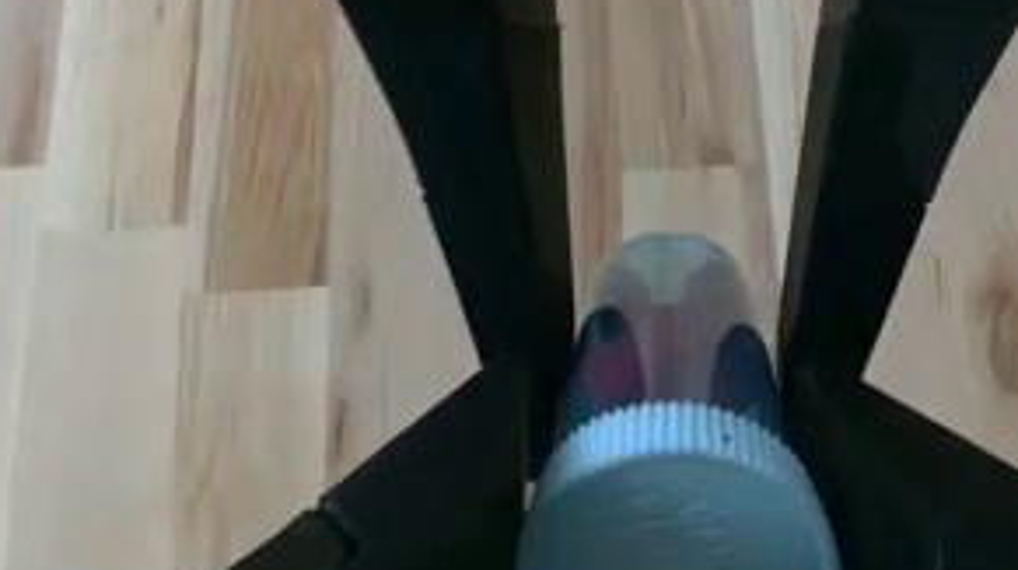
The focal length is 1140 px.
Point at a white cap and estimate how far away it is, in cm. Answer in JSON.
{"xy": [680, 554], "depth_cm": 8.7}
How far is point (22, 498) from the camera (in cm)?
32.3
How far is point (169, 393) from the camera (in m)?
0.330
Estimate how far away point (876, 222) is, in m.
0.107
